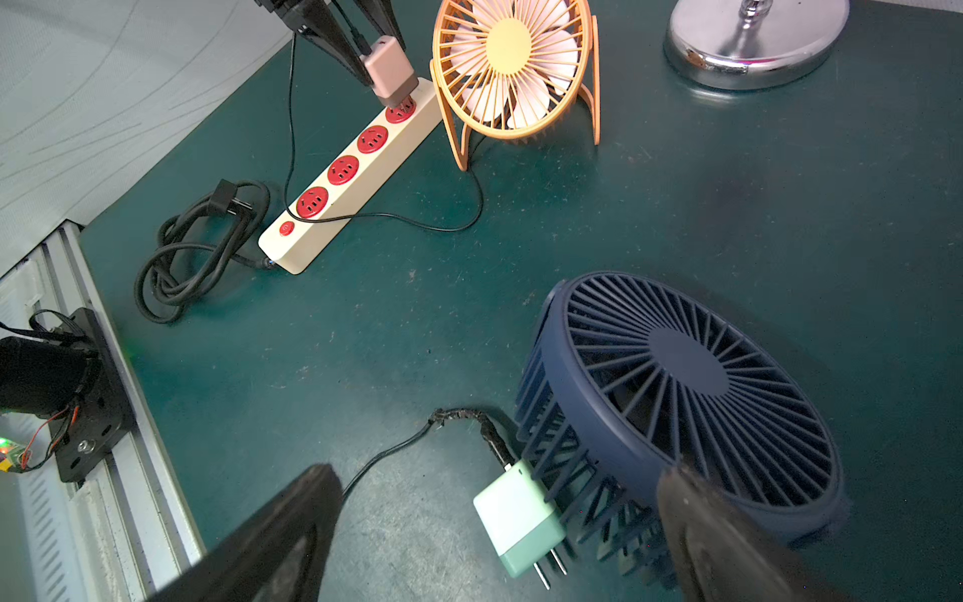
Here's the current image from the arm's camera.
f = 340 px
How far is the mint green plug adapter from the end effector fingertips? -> About 0.132 m.
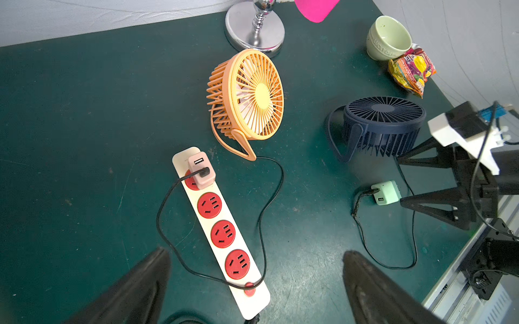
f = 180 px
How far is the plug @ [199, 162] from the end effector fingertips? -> About 0.174 m.
